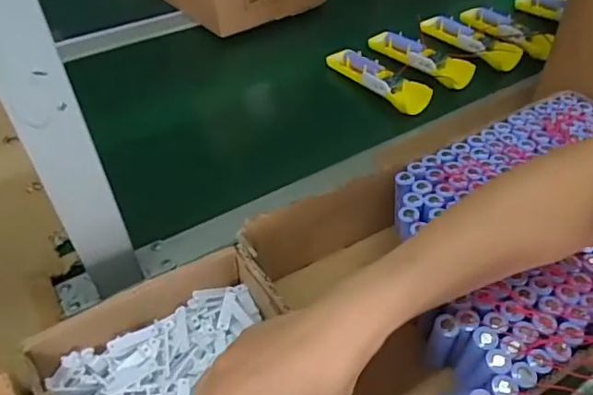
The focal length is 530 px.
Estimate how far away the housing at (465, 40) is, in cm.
78.6
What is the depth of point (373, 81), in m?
0.69
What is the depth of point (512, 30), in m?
0.79
